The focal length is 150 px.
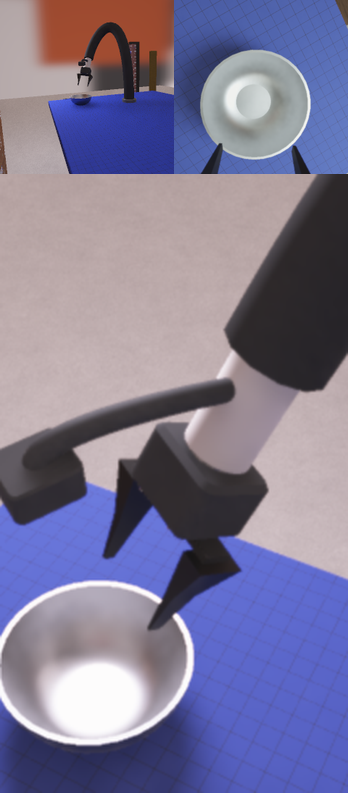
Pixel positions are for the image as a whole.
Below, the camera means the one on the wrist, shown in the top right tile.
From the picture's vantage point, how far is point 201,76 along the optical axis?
0.23 metres

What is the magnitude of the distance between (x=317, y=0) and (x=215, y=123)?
0.24m

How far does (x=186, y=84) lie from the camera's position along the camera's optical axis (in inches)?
8.92

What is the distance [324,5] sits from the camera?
0.835 feet

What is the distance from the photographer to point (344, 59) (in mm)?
263

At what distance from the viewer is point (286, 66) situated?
0.20 metres

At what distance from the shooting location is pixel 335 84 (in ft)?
0.86

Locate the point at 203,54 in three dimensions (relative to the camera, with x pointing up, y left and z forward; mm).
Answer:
(47, 85, 229)

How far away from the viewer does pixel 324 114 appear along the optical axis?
0.860 feet

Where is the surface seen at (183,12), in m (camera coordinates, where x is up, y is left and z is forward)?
(0.104, 0.109, 0.223)

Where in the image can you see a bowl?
(255, 104)

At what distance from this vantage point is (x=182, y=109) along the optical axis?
0.23 m
